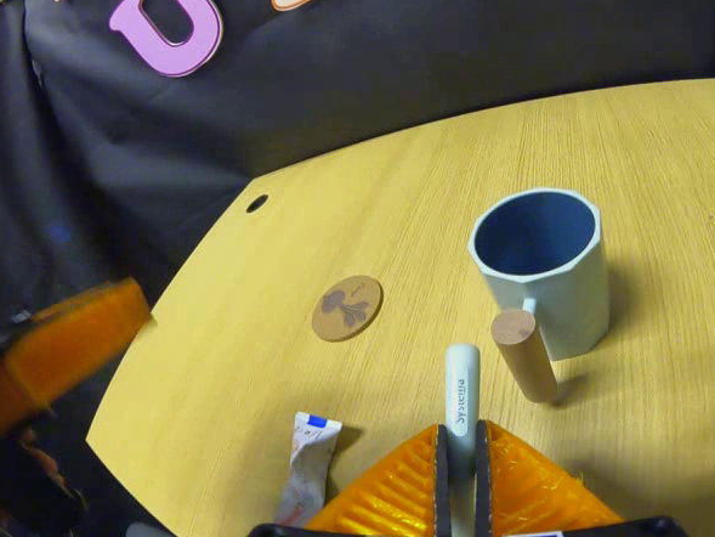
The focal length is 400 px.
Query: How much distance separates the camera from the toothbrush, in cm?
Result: 13.7 centimetres
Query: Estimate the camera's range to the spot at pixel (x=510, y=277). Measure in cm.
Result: 19.0 centimetres
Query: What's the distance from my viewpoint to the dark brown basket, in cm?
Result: not in view
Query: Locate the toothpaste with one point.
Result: (x=307, y=468)
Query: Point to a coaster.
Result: (x=346, y=307)
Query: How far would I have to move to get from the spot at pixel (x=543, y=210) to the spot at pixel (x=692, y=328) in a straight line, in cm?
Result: 14.4 centimetres
